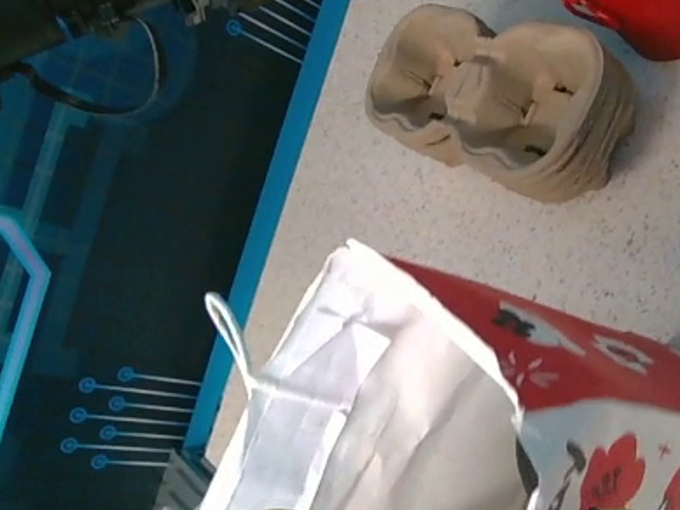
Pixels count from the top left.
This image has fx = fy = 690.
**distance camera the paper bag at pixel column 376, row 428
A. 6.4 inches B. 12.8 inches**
B

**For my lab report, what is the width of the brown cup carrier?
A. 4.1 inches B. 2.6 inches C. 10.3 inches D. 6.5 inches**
A

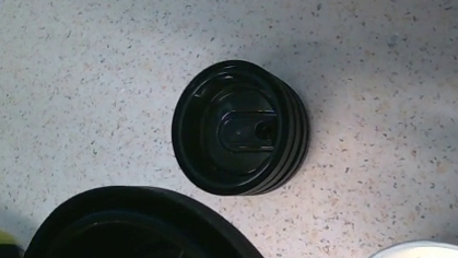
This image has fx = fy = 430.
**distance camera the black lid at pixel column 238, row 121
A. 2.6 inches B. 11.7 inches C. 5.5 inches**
B

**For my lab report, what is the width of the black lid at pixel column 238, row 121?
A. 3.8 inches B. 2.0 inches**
A

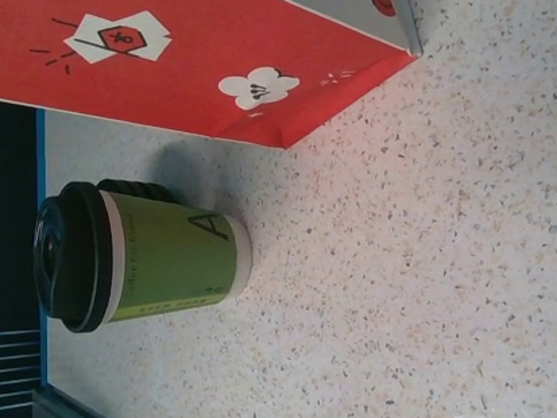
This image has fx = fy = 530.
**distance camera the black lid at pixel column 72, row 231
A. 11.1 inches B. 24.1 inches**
A

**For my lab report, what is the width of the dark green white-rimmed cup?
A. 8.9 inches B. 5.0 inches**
B

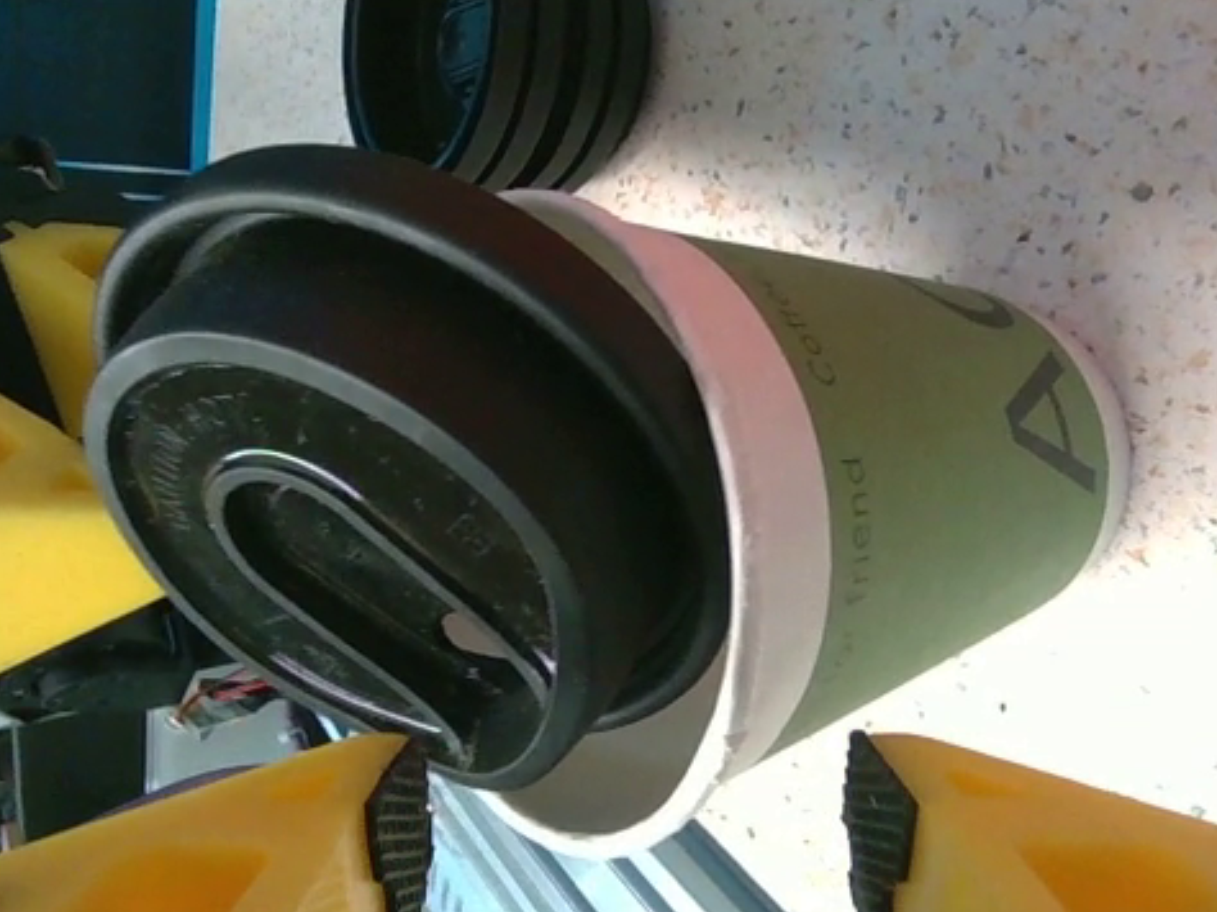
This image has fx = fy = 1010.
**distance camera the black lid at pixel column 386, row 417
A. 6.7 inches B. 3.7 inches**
B

